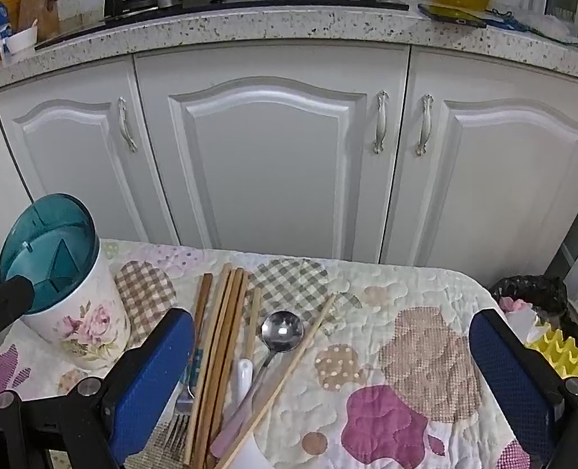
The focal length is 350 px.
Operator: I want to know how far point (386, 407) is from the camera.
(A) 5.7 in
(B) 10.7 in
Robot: B
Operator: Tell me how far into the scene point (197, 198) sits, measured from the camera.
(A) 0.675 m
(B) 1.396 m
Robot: A
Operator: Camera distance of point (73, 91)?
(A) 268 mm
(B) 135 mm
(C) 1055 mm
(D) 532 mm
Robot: D
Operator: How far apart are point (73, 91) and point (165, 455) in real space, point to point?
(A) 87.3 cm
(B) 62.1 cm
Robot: B
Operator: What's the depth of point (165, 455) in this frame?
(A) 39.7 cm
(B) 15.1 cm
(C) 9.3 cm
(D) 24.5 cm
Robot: D
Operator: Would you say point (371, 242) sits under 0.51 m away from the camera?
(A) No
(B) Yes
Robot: A
